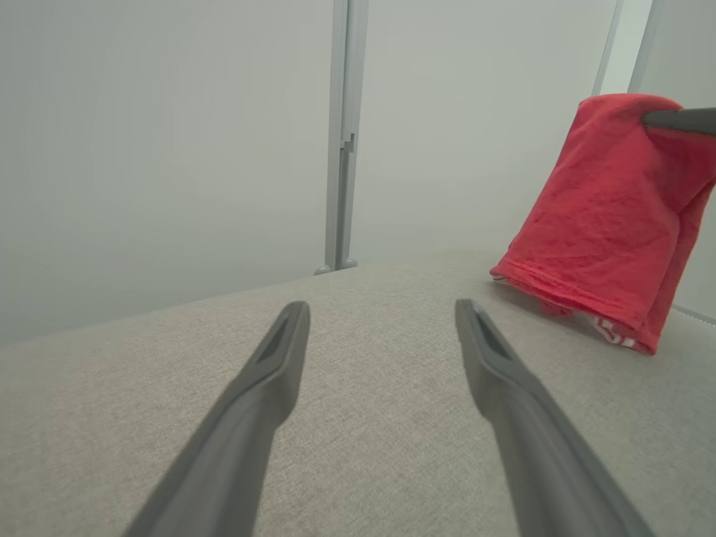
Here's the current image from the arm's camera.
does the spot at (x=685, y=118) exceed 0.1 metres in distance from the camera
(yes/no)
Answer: yes
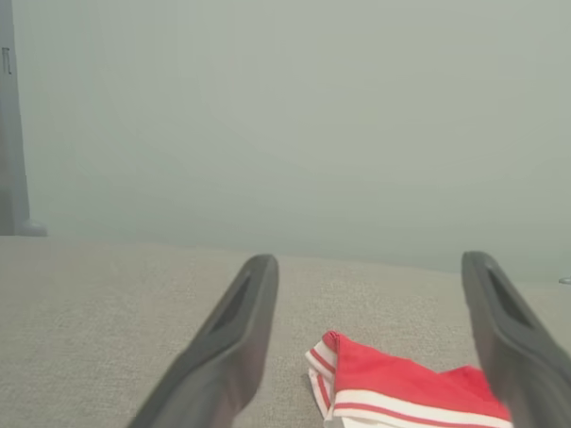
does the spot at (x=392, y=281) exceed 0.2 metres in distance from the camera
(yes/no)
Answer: yes
